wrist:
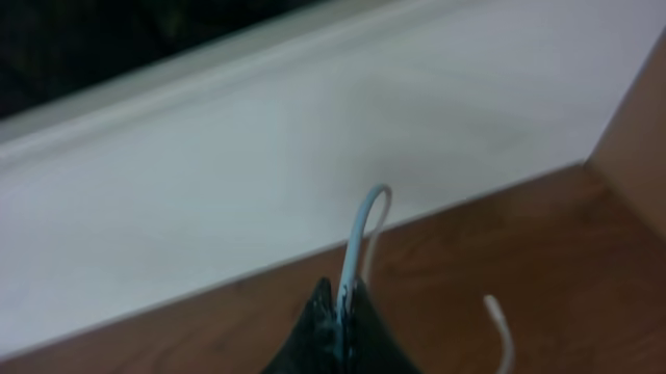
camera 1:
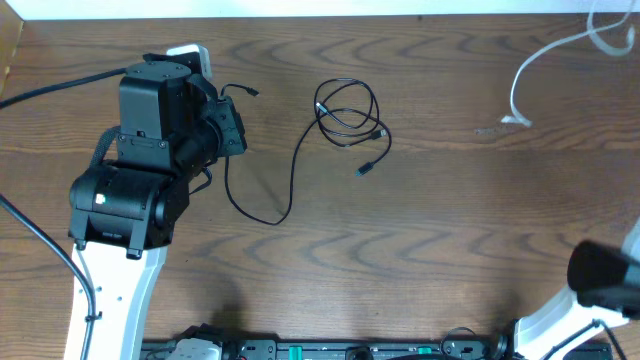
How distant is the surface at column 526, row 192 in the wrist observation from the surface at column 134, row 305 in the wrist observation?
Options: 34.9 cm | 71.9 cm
71.9 cm
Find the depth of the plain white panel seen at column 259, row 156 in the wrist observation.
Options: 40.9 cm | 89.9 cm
40.9 cm
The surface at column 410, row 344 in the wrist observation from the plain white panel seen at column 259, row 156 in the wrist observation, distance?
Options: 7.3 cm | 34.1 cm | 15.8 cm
34.1 cm
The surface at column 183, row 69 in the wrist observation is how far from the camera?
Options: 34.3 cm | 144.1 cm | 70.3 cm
34.3 cm
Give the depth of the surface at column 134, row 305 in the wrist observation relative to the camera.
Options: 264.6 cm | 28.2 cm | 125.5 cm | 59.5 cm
59.5 cm
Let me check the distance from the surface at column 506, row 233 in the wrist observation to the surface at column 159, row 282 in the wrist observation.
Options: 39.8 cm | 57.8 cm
57.8 cm
